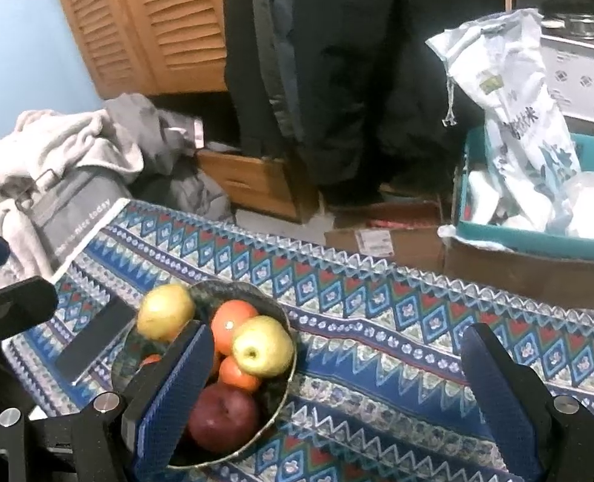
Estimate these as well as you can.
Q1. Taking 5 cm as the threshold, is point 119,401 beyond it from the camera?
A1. Yep

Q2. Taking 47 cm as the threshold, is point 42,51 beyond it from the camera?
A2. Yep

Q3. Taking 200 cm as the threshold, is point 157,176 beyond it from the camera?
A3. Nope

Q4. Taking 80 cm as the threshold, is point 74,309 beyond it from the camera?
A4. Nope

